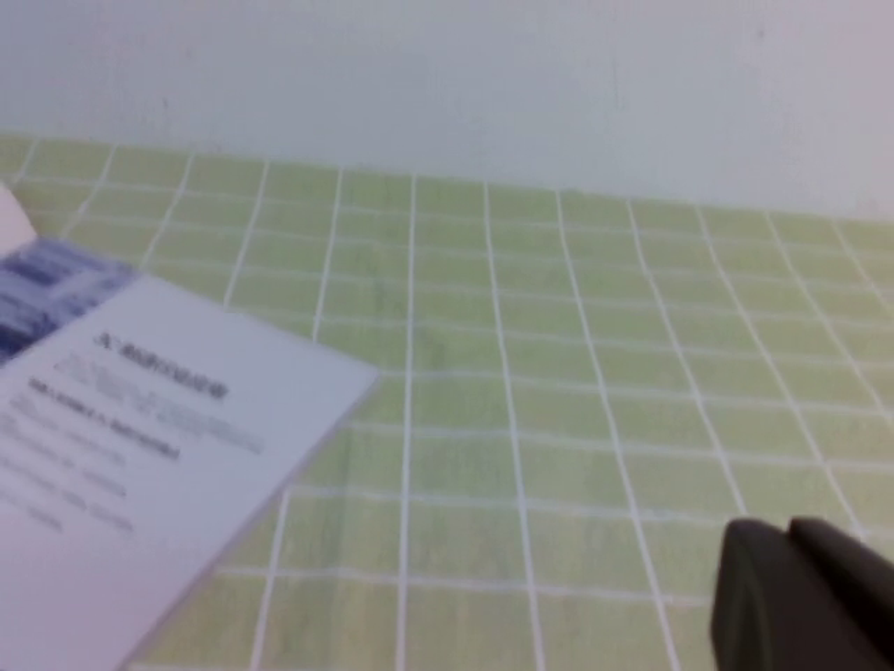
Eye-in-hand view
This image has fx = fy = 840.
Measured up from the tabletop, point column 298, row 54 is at 0.069 metres.
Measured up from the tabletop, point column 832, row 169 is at 0.036 metres.
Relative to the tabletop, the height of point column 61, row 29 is 0.066 metres.
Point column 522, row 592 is 0.000 metres above the tabletop.
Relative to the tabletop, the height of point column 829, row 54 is 0.106 metres.
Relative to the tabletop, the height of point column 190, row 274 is 0.000 metres.
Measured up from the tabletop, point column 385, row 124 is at 0.033 metres.
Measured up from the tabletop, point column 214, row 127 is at 0.018 metres.
